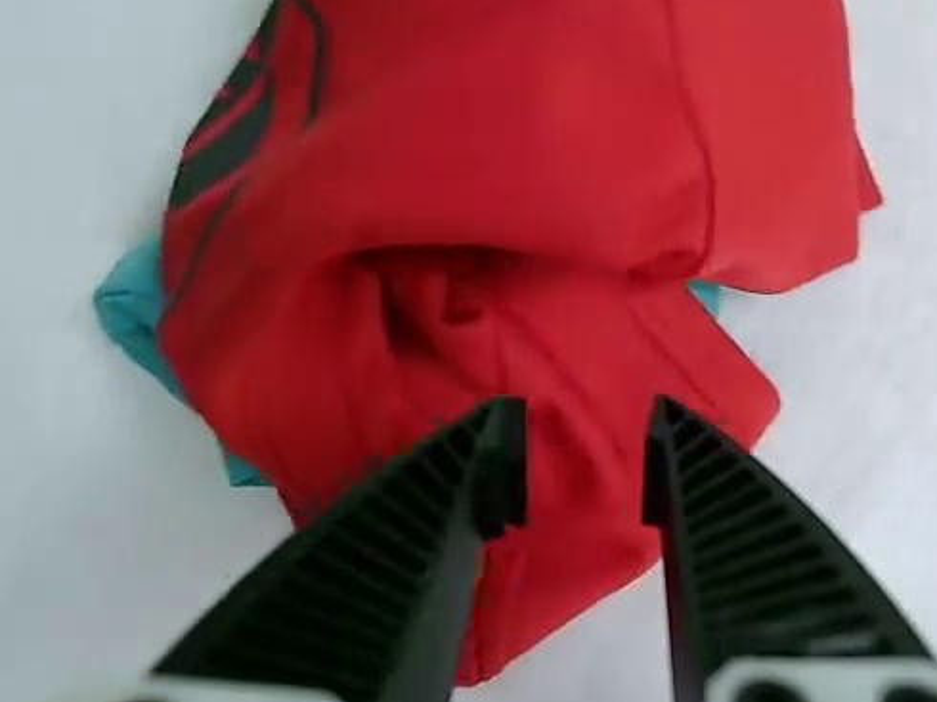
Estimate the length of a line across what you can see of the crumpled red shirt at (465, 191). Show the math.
Real size ≈ 13.6 cm
Edges: (232, 73), (710, 316)
Size in pixels = sqrt((710 - 232)^2 + (316 - 73)^2) = 536 px
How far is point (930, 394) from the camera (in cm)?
23.2
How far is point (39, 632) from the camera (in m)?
0.264
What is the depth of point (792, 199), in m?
0.207
